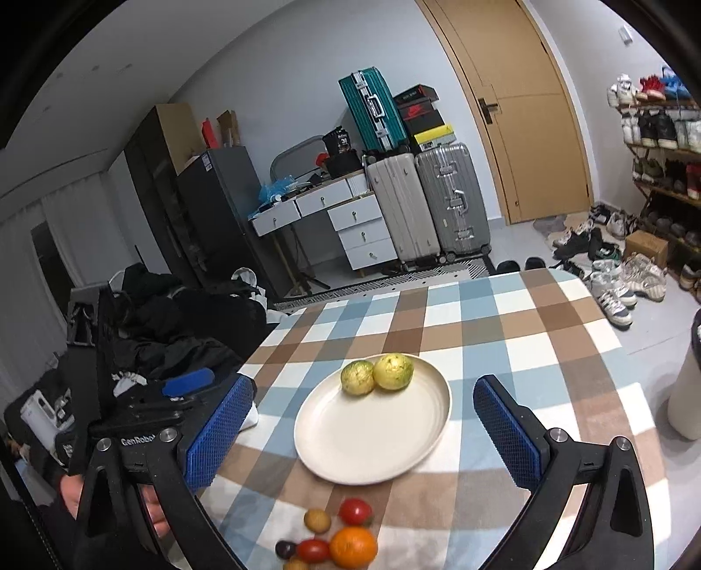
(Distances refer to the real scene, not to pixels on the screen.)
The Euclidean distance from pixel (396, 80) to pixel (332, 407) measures 2.2 m.
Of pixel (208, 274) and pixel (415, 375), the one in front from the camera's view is pixel (415, 375).
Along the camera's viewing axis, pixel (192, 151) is 1.9 m out.
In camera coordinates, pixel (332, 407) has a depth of 0.3 m.
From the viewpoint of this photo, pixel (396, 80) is 1.5 m away.
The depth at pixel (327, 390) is 0.4 m.
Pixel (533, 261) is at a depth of 1.3 m.
